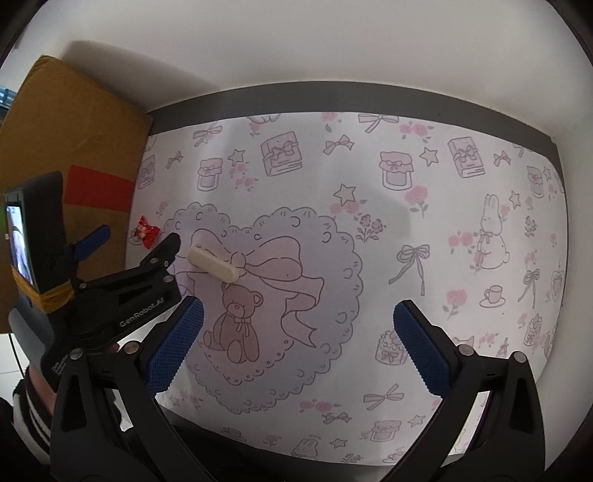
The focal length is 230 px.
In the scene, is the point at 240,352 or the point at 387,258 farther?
the point at 240,352

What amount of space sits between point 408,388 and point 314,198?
202 millimetres

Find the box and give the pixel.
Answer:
[63, 137]

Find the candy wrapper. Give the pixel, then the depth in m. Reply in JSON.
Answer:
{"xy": [147, 232], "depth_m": 0.218}

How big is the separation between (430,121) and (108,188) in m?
0.364

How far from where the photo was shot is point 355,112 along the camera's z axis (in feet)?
0.637

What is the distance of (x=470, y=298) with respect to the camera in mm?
160

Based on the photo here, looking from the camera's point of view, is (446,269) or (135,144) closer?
(446,269)

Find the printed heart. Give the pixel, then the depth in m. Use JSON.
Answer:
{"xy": [337, 272], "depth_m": 0.188}

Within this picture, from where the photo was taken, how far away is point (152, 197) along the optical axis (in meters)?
0.238

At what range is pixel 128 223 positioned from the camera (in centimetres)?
24.5

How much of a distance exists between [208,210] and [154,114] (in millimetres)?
197

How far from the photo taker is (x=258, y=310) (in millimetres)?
199

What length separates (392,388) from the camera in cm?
16.7

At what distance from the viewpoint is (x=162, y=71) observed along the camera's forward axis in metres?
0.176

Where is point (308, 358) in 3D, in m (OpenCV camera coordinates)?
(0.009, 0.112, 0.186)

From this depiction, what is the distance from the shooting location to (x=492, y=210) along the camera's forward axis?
160mm

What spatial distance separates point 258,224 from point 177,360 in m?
0.145

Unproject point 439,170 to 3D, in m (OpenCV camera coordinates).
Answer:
(0.127, -0.058, 0.174)
